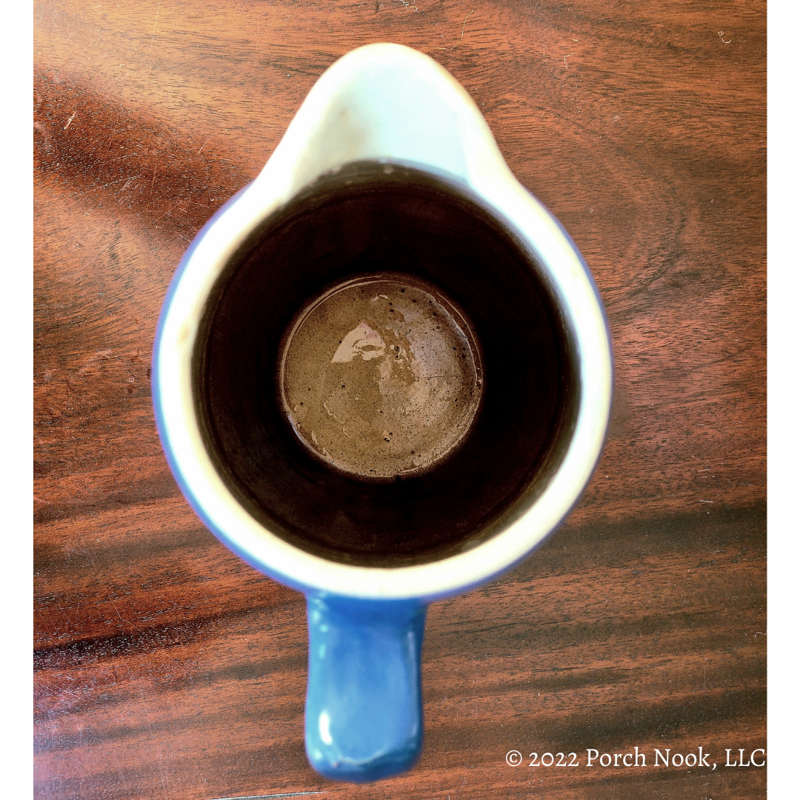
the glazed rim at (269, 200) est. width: 0.106m.
